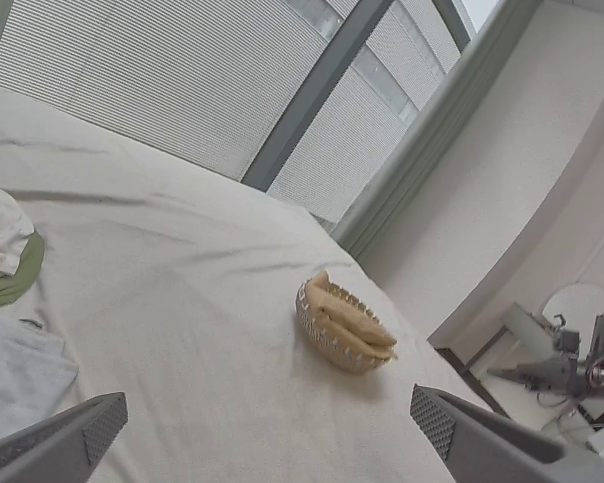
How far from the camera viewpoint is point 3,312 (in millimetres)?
272

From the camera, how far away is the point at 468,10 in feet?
5.49

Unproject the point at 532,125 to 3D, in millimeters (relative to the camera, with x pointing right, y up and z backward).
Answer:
(1563, 763, -1751)

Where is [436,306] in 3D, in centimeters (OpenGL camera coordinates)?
(91.3, -43.2, -198.4)

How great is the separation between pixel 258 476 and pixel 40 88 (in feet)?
4.58

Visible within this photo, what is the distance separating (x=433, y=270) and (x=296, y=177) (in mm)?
1126

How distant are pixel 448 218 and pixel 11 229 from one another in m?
2.22

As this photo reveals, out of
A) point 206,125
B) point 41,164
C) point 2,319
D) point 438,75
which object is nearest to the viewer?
point 2,319

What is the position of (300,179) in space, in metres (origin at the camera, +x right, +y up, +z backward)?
(-0.007, 0.358, -1.755)

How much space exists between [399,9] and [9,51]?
6.094 feet

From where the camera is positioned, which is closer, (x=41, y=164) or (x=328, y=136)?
(x=41, y=164)

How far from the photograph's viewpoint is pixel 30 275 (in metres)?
0.34

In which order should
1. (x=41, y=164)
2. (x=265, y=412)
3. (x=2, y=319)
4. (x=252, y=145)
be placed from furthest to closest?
1. (x=252, y=145)
2. (x=41, y=164)
3. (x=265, y=412)
4. (x=2, y=319)

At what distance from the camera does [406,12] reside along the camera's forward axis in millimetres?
1459

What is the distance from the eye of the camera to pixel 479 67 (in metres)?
1.77

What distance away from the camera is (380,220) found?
215.2cm

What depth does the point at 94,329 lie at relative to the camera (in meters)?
0.36

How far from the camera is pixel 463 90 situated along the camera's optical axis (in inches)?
71.43

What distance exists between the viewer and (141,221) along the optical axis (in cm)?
64.2

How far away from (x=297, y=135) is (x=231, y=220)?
2.506ft

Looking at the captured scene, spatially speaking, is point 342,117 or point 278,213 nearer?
point 278,213

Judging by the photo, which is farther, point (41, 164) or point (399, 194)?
point (399, 194)

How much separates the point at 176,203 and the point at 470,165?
1.96 m
